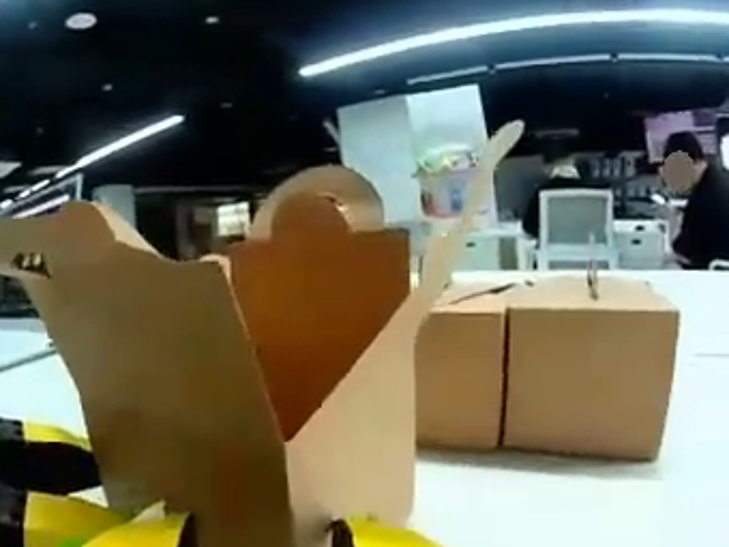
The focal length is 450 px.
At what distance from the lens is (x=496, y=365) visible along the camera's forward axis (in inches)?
9.06

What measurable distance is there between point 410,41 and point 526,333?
12.993ft

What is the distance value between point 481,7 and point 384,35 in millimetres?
884

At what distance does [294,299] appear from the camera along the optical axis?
0.662 ft

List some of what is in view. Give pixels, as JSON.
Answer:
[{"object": "person", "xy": [704, 209]}]

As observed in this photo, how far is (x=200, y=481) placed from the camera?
0.103 m

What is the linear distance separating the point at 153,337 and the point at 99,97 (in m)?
4.645

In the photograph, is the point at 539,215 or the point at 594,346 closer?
the point at 594,346

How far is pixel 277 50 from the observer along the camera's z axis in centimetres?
355.8

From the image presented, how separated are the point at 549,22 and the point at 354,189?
156.21 inches

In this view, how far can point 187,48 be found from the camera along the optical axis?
3.182m

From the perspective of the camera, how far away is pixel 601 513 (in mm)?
167

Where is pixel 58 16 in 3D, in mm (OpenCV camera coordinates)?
(-1922, -1836, 2183)

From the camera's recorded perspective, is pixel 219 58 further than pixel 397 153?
No

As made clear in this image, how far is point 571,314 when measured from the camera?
21.3cm

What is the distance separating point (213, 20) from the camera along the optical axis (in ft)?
9.317

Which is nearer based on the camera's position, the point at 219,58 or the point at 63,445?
the point at 63,445

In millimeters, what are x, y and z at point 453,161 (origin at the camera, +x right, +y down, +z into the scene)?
(815, -983, 3904)
